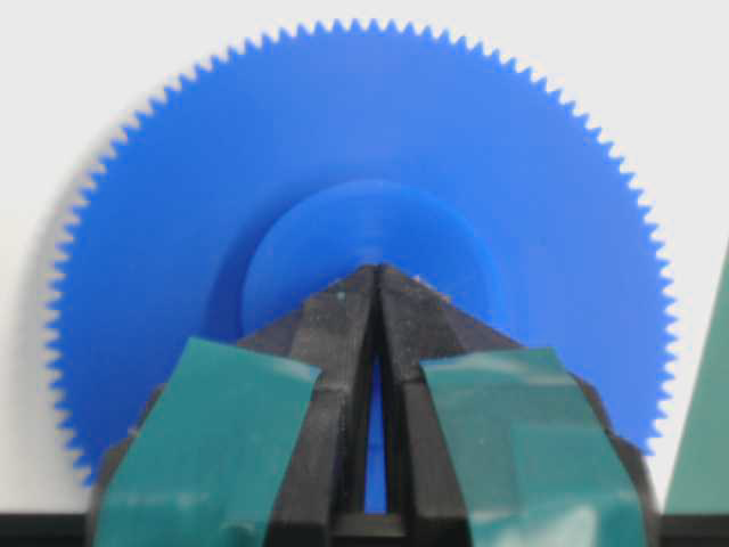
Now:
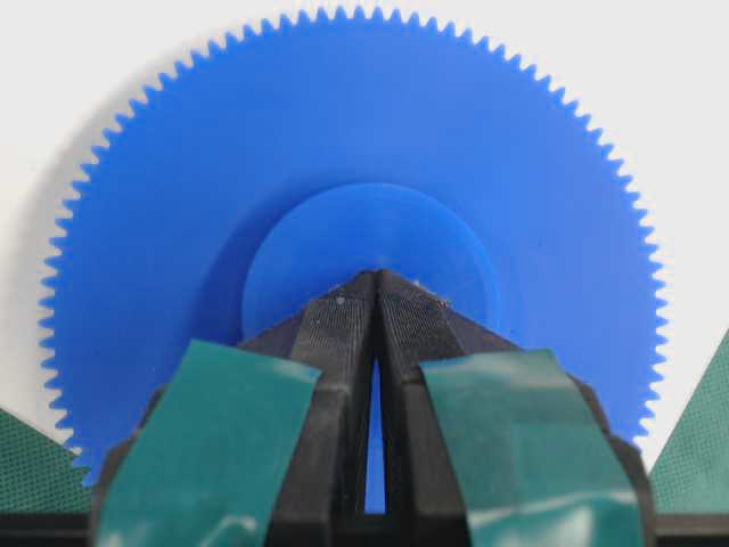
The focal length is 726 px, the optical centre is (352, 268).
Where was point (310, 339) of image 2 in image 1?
moved
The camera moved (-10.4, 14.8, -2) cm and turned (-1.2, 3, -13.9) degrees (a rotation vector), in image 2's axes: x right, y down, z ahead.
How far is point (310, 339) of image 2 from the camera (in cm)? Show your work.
In image 1: it moved, so can't triangulate
Depth ≈ 10.8 cm
